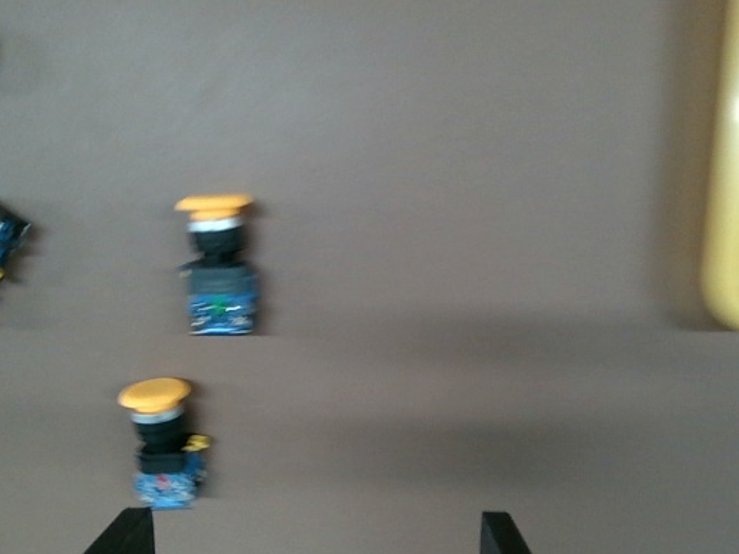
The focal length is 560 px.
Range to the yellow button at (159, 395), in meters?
0.338 meters
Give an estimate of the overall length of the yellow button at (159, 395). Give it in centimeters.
4.2 centimeters
